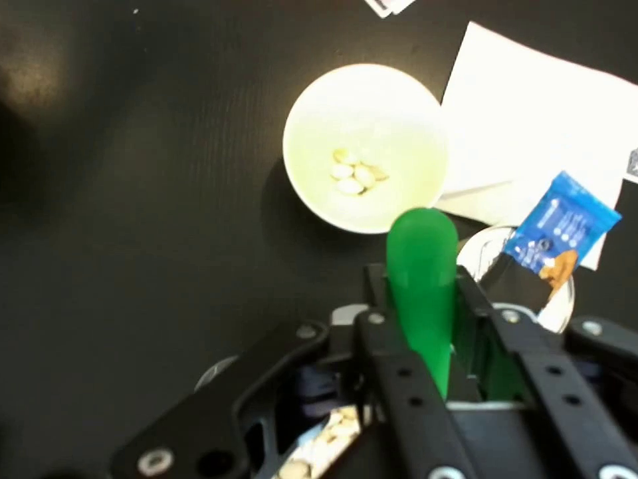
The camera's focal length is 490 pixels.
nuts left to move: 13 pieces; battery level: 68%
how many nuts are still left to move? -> there are 13 pieces left to move.
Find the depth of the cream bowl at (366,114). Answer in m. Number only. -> 0.357
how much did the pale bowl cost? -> i can't tell what the bowl cost from a photo.
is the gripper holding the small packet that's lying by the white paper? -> no, it isn't
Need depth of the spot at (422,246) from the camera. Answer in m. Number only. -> 0.146
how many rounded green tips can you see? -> just one
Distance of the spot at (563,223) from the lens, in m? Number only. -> 0.316
